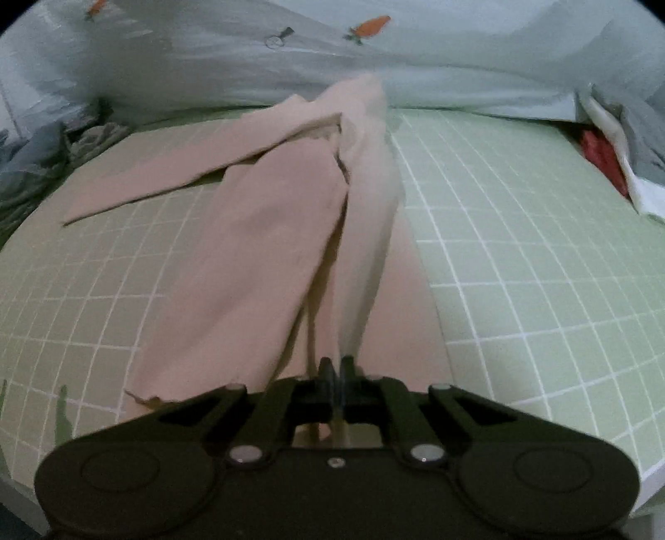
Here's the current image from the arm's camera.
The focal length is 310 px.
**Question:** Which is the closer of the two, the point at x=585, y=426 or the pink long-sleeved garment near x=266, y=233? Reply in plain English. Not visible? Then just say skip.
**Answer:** In this photo, of the point at x=585, y=426 and the pink long-sleeved garment near x=266, y=233, the one closer to the camera is the point at x=585, y=426.

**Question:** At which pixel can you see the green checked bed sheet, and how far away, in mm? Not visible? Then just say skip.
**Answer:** x=520, y=249, 233 millimeters

